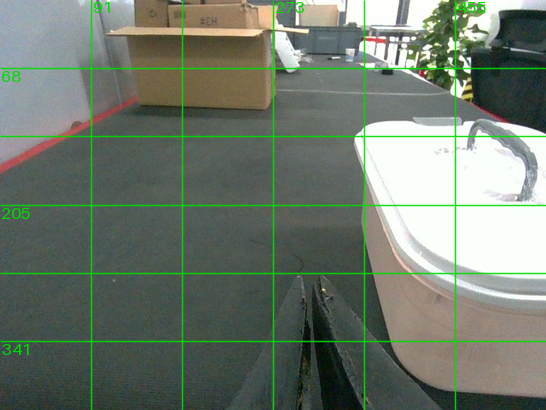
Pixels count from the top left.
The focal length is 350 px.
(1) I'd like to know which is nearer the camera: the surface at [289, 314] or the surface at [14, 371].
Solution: the surface at [289, 314]
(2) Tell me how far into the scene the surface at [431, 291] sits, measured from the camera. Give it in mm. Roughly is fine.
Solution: roughly 244 millimetres
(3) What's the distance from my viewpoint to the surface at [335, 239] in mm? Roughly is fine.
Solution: roughly 505 millimetres
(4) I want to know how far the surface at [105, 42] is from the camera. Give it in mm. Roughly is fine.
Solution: roughly 1136 millimetres
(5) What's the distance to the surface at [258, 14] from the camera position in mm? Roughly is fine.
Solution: roughly 1195 millimetres
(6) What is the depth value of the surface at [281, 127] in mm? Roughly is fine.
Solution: roughly 1005 millimetres
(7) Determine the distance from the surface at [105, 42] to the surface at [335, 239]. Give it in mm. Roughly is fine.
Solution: roughly 1094 millimetres
